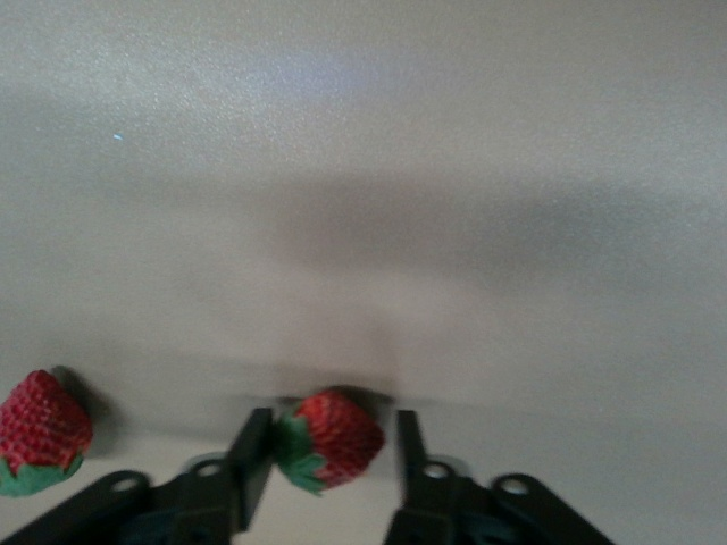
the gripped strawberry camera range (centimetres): 13.8
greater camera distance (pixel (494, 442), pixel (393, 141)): pixel (494, 442)
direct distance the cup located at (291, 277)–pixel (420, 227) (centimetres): cup not found
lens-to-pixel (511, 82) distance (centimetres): 13.4
